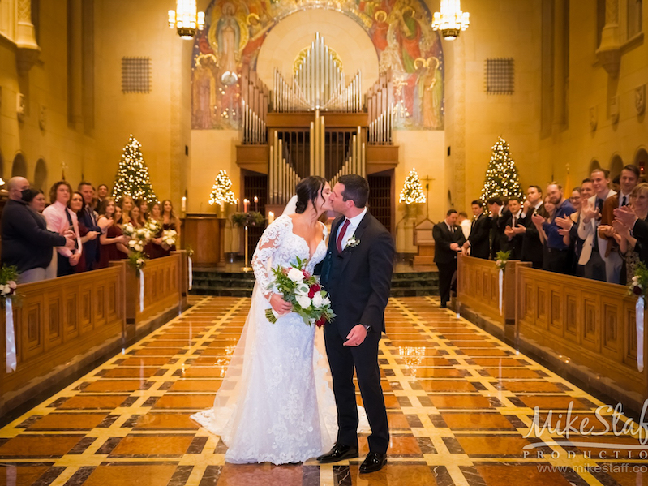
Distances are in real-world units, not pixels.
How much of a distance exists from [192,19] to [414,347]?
725 centimetres

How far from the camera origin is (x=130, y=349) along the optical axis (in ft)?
25.2

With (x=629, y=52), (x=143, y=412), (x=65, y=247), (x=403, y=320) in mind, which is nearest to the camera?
(x=143, y=412)

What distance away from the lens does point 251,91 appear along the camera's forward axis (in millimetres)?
18754

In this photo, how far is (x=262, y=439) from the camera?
392 centimetres

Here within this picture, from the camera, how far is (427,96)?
62.9 feet

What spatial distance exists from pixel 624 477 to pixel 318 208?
2.38 m

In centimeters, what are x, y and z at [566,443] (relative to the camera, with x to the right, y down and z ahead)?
(163, 135, 432)

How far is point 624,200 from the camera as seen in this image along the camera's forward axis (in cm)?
616

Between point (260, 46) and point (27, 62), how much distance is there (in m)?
7.56

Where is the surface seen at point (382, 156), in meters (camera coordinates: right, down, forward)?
(1.69, -2.50, 18.48)

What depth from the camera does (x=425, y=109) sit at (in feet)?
62.8

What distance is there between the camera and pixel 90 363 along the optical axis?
6.66m

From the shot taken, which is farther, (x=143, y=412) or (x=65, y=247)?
(x=65, y=247)

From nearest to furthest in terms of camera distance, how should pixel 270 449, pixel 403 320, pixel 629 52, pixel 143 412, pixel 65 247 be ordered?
pixel 270 449 → pixel 143 412 → pixel 65 247 → pixel 403 320 → pixel 629 52

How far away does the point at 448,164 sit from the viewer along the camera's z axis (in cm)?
1852

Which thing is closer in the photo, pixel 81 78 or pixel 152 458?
pixel 152 458

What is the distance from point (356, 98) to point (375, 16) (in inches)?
109

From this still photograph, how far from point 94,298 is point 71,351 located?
35.4 inches

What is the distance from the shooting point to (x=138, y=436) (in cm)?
447

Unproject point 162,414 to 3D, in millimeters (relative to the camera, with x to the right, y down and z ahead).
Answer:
(-1269, 1345, 5024)

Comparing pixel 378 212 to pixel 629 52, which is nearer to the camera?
pixel 629 52

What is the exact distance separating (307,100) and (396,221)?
175 inches
